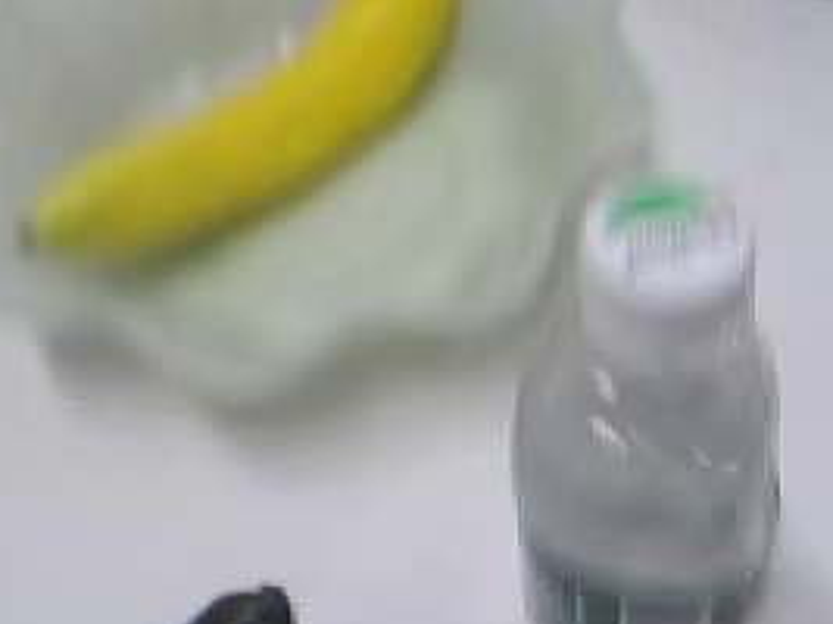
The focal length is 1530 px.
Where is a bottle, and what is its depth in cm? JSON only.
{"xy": [650, 429], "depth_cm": 29.4}
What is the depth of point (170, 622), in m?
0.408
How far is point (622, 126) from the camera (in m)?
0.448
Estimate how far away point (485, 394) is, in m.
0.449
